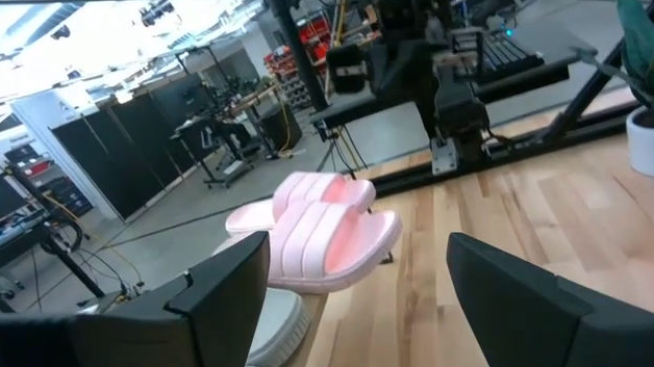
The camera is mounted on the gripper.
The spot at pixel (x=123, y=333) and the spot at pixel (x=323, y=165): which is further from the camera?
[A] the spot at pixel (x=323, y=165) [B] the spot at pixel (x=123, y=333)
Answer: A
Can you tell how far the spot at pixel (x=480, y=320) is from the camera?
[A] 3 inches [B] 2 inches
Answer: A
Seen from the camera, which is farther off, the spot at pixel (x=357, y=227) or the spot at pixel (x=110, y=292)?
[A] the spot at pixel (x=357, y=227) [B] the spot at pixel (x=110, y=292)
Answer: B
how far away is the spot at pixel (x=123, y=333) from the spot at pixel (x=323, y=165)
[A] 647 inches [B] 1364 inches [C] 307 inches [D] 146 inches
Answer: D
